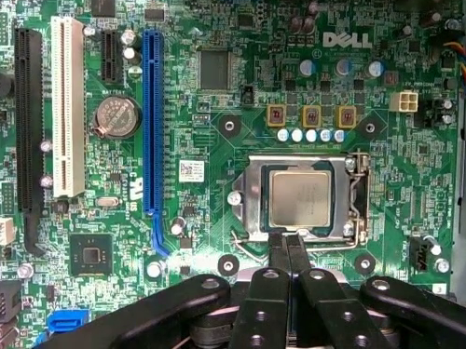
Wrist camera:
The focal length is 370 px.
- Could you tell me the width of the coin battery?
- About 0.9 inches.
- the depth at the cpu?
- About 7.6 inches.
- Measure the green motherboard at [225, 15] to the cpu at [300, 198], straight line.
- About 4.1 inches.
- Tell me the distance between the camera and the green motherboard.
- About 7.5 inches.
